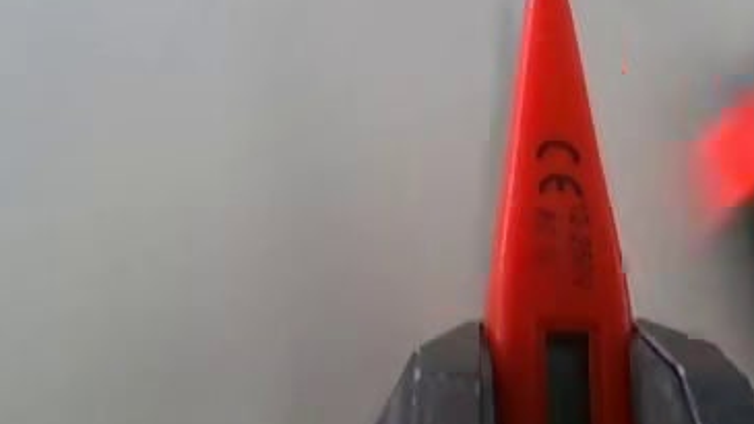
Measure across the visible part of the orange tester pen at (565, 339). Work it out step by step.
Physical size ≈ 1.5 cm
Edges: (490, 342), (629, 338)
Size in the image = √((629 − 490)² + (342 − 338)²) = 139 px
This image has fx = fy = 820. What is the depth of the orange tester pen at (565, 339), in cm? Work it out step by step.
Depth = focal length × physical size ÷ size in the image = 820 × 1.5 ÷ 139 = 8.8 cm
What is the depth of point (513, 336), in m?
0.088
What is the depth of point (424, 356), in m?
0.088
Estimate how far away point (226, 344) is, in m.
0.098
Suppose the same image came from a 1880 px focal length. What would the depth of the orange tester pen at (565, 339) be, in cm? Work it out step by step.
Depth = focal length × physical size ÷ size in the image = 1880 × 1.5 ÷ 139 = 20.3 cm
